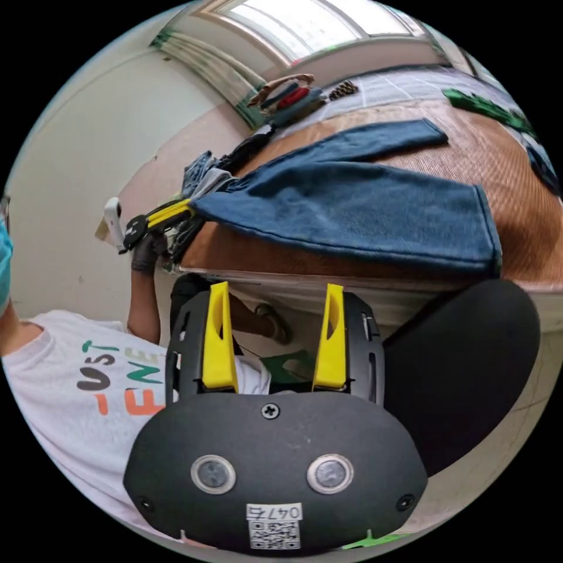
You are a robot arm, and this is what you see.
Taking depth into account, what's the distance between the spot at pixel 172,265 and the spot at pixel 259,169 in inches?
41.5

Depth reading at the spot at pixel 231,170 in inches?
43.0

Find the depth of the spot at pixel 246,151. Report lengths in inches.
39.1

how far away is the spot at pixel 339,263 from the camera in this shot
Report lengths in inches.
12.0

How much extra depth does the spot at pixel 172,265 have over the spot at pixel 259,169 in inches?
21.7

